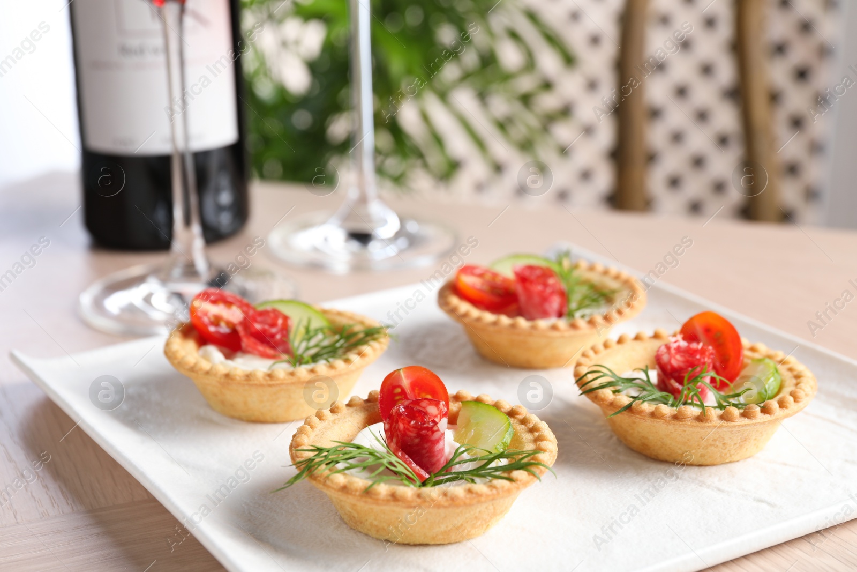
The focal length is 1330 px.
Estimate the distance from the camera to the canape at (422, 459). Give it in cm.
33.7 cm
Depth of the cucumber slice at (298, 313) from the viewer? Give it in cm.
42.4 cm
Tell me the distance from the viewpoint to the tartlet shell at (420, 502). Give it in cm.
31.9 cm
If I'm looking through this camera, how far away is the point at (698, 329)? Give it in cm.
39.9 cm
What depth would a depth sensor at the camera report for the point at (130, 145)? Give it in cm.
50.8 cm
